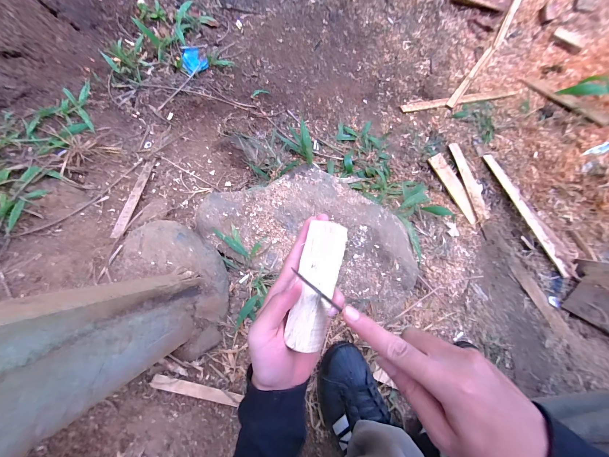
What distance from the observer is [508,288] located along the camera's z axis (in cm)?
69.8

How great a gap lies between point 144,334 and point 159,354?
0.06 m

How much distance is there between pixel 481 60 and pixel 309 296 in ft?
3.75

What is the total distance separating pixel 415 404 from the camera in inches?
7.87

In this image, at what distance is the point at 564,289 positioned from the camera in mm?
680

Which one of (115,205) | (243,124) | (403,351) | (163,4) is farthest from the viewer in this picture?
(163,4)

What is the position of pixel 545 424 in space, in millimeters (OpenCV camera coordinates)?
(167, 135, 180)

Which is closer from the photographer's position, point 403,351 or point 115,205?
point 403,351

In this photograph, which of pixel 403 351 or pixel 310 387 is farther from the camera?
pixel 310 387

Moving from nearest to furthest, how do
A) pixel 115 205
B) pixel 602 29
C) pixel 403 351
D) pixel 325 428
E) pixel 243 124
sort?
pixel 403 351
pixel 325 428
pixel 115 205
pixel 243 124
pixel 602 29

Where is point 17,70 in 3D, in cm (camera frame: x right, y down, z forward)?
(-62.9, -34.8, 58.3)

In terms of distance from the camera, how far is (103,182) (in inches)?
21.73

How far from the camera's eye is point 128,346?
0.27 meters

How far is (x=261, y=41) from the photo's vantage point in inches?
32.74

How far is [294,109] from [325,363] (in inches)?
25.39

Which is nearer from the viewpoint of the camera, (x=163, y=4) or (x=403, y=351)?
(x=403, y=351)

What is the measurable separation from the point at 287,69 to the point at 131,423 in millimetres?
897

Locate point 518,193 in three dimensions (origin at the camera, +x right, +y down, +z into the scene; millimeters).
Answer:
(622, -102, 757)

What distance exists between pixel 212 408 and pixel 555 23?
5.540 ft

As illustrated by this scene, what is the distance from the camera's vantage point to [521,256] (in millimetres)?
713

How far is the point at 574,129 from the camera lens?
0.81 m

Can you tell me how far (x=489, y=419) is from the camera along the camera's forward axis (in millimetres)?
170

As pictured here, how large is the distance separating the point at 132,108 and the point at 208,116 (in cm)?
17.9
